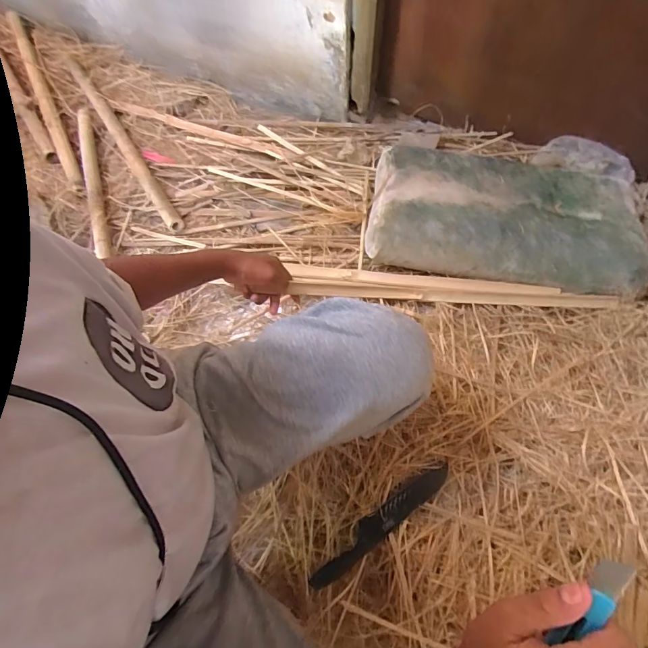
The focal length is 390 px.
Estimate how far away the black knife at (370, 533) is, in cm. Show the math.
Opposite edges: (308, 584), (447, 463)
Real size parallel to the image plane ≈ 31.6 cm
Size in pixels = √((447 − 308)² + (584 − 463)²) = 184 px
Depth = focal length × real size ÷ size in pixels = 390 × 31.6 ÷ 184 = 67.0 cm
